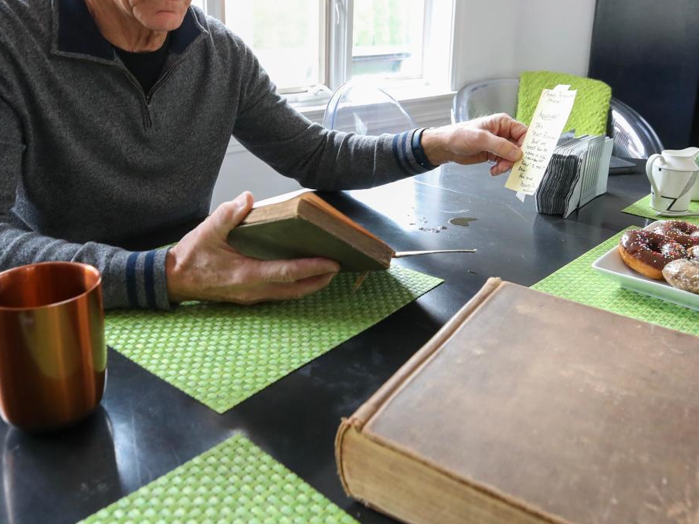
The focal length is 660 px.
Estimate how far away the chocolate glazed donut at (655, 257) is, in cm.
90.7
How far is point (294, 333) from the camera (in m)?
0.748
